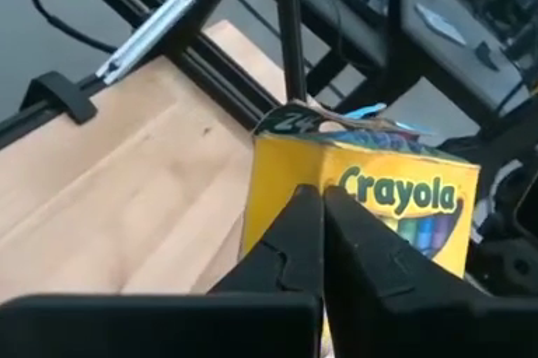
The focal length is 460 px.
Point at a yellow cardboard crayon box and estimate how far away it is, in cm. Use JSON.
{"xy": [371, 157], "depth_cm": 11.6}
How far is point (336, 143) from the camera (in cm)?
11.5
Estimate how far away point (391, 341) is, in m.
0.056
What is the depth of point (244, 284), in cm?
6.1
